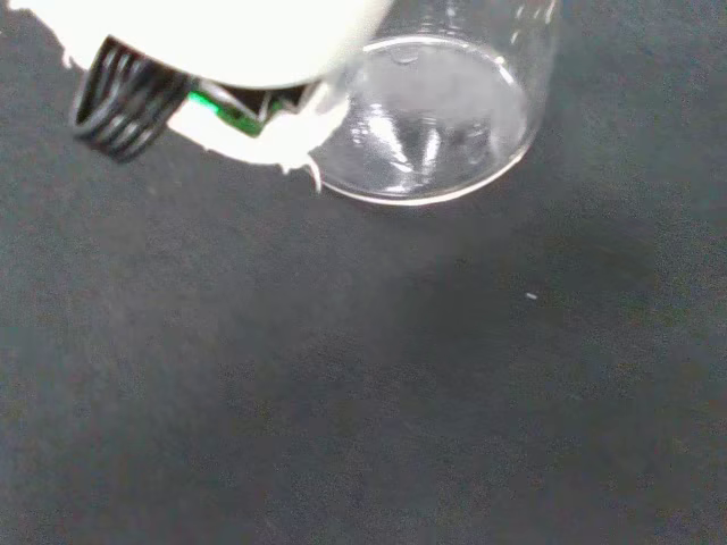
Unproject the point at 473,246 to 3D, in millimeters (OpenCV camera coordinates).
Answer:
(24, -6, 159)

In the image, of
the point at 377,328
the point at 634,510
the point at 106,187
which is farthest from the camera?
the point at 106,187

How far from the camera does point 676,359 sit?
143 mm

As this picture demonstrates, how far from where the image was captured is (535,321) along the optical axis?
0.148 m

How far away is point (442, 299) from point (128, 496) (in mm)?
74

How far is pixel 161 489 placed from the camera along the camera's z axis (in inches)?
5.09

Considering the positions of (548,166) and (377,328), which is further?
(548,166)

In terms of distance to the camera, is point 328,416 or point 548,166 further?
point 548,166

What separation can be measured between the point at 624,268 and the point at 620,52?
0.072 meters

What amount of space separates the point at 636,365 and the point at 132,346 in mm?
104

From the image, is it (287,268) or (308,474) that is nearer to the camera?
(308,474)

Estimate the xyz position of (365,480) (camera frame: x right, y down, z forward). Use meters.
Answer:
(0.000, 0.039, 0.130)

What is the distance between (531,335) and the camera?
147 millimetres

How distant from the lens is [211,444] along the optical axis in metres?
0.134

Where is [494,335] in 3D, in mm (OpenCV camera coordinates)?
(27, 13, 146)

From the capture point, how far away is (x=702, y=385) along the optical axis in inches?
5.53

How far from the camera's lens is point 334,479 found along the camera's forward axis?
130 millimetres

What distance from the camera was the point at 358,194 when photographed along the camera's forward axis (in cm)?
16.6

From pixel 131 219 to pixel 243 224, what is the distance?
0.086 feet

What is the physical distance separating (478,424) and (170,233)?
0.082 m

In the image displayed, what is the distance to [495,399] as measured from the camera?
0.455 ft

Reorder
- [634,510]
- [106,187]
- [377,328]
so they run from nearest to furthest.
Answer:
[634,510] → [377,328] → [106,187]

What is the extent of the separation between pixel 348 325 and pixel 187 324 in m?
0.034
